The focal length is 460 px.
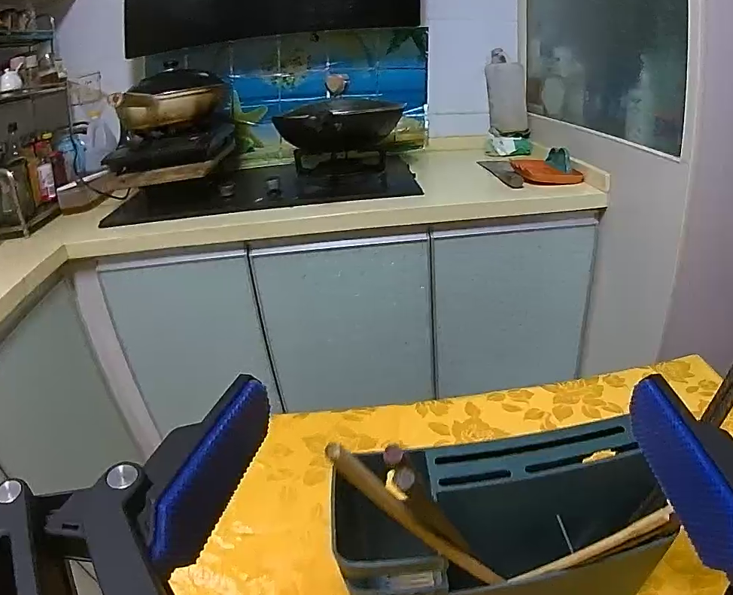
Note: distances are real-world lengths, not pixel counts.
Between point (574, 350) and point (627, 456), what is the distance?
926mm

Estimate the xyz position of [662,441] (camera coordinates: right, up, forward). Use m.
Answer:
(0.065, -0.034, 0.086)

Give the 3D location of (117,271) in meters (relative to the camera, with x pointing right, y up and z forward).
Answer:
(-0.538, 0.044, 0.894)

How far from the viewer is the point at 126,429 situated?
108.5 centimetres

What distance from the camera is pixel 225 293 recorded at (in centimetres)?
93.2

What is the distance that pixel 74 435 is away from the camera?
0.832 m

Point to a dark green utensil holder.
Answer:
(508, 569)

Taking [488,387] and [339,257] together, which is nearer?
[339,257]

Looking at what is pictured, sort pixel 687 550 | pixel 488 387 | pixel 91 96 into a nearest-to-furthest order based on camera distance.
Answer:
pixel 687 550 < pixel 488 387 < pixel 91 96

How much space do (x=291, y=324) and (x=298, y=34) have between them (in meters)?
0.838

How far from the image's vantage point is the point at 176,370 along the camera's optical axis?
1.018 metres

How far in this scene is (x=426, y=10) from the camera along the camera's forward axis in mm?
1170

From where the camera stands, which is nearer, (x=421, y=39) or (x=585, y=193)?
(x=585, y=193)

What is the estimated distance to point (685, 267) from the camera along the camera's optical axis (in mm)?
672

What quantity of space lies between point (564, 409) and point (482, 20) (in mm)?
1196

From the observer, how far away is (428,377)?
106.9 cm

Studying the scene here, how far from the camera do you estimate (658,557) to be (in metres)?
0.224

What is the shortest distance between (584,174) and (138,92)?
1.046m
